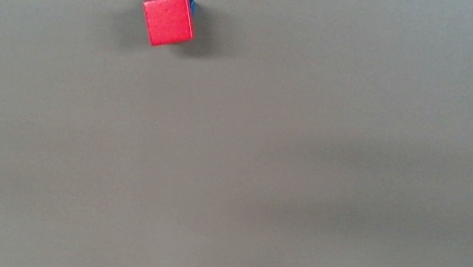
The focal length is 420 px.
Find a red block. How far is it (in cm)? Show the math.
Position in the image: (168, 14)
Edges: (147, 23), (191, 16)
Apparent span = √((191 − 147)² + (23 − 16)²) = 45 px
Physical span ≈ 5.1 cm
Depth = focal length × physical span ÷ apparent span = 420 × 5.1 ÷ 45 = 47.6 cm
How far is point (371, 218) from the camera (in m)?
0.641
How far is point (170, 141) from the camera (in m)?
0.615
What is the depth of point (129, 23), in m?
0.564
